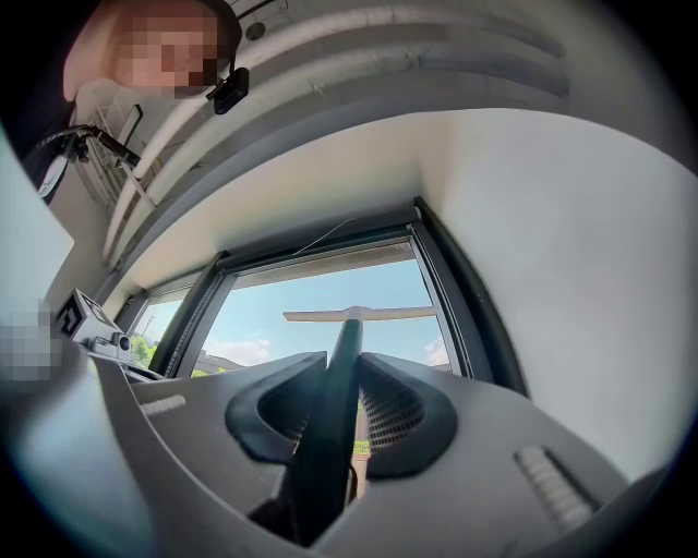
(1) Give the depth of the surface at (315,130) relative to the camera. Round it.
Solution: approximately 0.50 metres
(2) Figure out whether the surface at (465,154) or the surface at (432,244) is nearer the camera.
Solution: the surface at (465,154)
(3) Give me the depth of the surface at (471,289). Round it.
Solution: approximately 0.24 metres
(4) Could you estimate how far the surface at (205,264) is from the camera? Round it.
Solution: approximately 0.75 metres
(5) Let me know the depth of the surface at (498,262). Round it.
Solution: approximately 0.18 metres
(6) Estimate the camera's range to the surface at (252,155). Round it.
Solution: approximately 0.55 metres
